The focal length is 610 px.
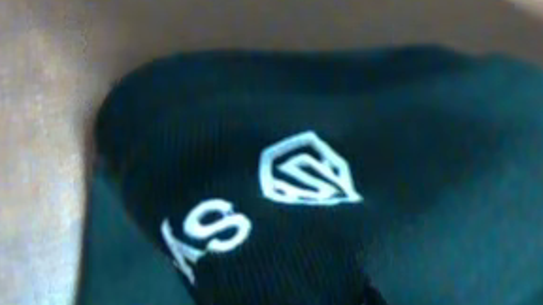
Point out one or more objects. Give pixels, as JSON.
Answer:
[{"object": "white logo", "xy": [310, 170]}]

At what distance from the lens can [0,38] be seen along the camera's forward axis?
0.580 feet

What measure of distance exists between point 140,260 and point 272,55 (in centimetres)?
7.5

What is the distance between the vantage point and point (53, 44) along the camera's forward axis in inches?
7.14

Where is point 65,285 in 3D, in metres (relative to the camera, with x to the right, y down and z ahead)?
(-0.059, 0.038, 0.188)

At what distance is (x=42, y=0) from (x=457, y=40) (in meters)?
0.144

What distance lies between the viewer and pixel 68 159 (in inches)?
7.30

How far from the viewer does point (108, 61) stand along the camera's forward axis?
18.6 centimetres

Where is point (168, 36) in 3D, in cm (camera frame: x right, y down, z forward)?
(-3.1, -3.6, 19.1)

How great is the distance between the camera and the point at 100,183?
0.616 ft

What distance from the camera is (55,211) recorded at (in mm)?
185

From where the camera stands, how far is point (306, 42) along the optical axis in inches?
8.12

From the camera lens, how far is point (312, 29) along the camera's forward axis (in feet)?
0.677
